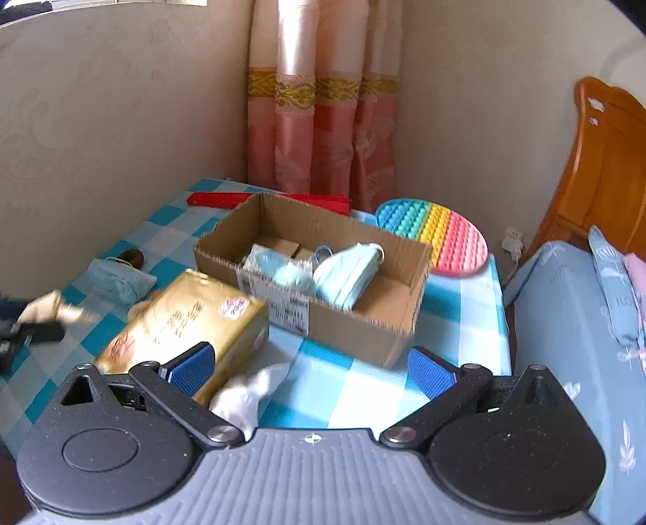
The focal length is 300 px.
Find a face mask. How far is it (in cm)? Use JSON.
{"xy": [342, 278], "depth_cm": 32.4}
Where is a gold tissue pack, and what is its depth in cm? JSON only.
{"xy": [198, 309], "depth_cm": 24.2}
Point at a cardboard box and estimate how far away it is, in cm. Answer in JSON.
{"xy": [373, 332], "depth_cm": 25.2}
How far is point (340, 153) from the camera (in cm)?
62.9
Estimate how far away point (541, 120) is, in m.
0.731
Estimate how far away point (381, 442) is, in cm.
5.6
